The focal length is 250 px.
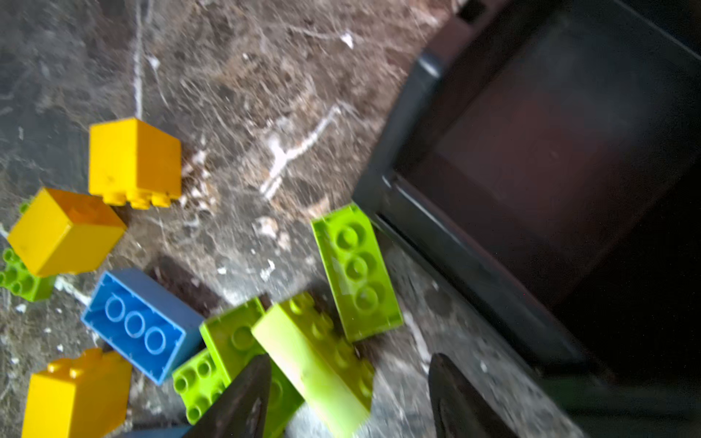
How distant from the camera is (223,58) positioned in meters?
0.17

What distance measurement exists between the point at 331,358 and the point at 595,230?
14.6cm

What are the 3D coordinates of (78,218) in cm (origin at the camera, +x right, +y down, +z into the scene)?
(-16.1, -0.5, 14.6)

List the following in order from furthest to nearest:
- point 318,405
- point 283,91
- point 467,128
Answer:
point 283,91 > point 467,128 > point 318,405

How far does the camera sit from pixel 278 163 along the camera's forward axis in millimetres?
157

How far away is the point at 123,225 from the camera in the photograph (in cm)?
16.8

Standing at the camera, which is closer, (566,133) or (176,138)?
(566,133)

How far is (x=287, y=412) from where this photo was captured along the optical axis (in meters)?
0.13

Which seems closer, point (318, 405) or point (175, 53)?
point (318, 405)

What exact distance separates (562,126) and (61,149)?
1.099ft

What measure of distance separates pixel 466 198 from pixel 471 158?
2.1 centimetres

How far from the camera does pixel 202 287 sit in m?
0.16

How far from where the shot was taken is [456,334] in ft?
0.44

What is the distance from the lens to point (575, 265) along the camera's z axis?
124 millimetres

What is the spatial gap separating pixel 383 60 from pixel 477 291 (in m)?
0.13

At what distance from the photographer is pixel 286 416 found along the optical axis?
13.0 centimetres

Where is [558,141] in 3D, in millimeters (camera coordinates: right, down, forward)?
(112, -42, 130)

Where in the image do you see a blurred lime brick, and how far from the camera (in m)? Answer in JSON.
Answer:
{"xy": [315, 360], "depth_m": 0.115}
